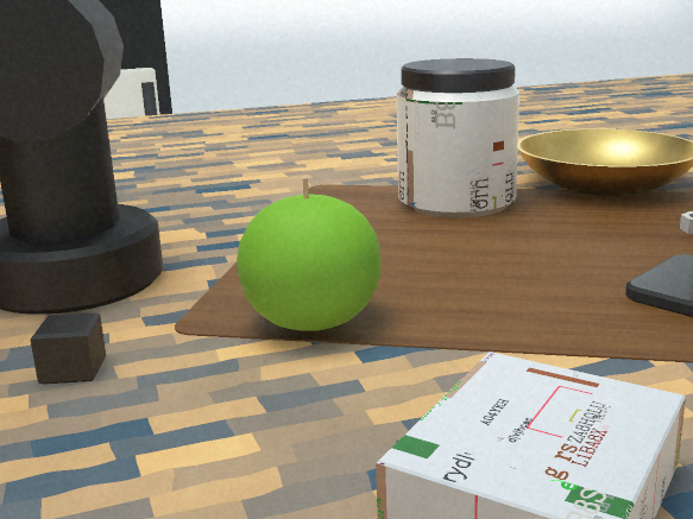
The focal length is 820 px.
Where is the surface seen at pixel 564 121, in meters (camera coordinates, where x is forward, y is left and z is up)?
(0.923, -0.247, 0.157)

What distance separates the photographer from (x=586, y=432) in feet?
0.862

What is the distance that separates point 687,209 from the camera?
58.3 cm

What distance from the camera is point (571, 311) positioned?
42.1 cm

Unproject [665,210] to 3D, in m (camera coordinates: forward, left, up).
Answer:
(0.582, -0.229, 0.035)

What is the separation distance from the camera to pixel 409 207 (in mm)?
600

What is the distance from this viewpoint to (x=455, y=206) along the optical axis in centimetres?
57.5

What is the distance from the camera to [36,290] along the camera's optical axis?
0.440m

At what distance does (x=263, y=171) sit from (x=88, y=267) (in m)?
0.317

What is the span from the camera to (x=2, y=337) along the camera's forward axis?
0.422 m

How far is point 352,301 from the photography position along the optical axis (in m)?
0.388

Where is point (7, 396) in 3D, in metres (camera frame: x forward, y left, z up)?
(0.363, 0.147, -0.059)

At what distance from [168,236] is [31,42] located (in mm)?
189

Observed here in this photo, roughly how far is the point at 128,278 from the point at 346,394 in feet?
0.553

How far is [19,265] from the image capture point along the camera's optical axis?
436 mm

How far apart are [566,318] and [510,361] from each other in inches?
4.44
